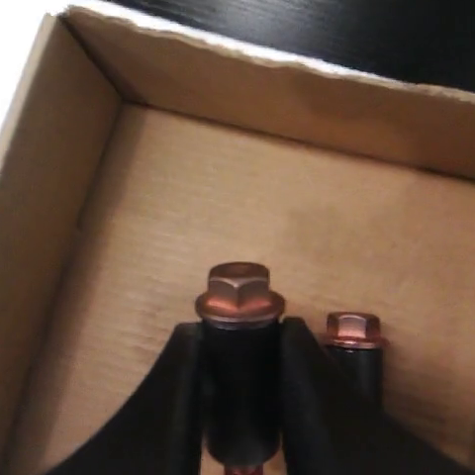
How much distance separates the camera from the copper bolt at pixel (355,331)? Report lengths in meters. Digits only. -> 0.153
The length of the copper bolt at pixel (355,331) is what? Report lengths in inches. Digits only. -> 0.7
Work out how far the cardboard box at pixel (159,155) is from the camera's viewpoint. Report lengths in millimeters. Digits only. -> 183
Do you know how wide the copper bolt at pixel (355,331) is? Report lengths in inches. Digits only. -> 0.4
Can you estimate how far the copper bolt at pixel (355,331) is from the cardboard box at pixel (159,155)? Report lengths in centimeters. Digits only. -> 9.4
